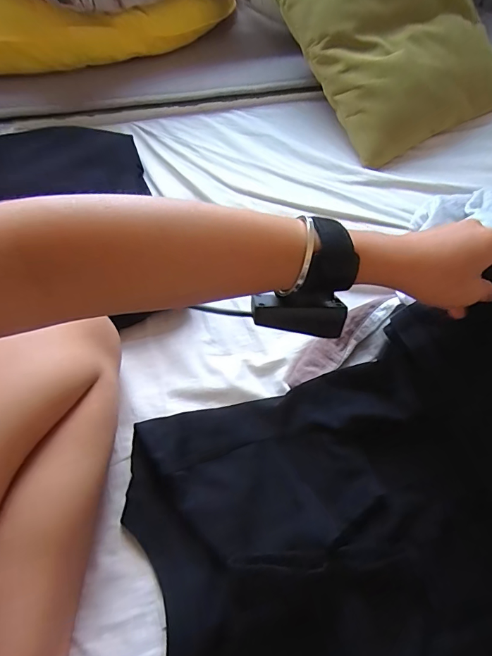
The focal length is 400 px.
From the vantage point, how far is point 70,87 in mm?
727

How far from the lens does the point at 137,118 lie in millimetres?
733

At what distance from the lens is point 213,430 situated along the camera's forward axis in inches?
18.06

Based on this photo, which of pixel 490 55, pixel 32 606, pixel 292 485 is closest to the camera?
pixel 32 606

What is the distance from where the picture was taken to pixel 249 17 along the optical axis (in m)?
0.87

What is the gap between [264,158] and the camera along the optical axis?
27.63 inches

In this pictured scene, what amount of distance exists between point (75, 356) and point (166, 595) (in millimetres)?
229

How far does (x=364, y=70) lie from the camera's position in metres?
0.65

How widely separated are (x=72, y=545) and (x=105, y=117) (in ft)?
2.25

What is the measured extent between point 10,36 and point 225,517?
2.724 ft

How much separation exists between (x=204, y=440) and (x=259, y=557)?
12.3cm

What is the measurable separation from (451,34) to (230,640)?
38.17 inches

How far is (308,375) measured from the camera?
19.32 inches

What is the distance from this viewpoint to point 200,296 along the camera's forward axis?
0.24 meters

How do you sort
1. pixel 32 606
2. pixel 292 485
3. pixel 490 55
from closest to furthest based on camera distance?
pixel 32 606 → pixel 292 485 → pixel 490 55

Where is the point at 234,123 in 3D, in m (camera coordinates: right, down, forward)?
(-0.022, -0.398, 0.749)

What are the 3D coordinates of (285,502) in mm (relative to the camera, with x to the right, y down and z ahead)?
(41, 174, 422)

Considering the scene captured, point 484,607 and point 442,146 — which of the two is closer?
point 484,607

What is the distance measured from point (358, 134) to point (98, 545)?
2.297ft

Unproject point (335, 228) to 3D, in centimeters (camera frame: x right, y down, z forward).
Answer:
(5.7, -6.4, 25.0)

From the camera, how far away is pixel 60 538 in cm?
36.9

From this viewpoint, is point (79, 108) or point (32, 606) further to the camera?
point (79, 108)

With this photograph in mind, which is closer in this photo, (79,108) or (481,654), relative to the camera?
(481,654)
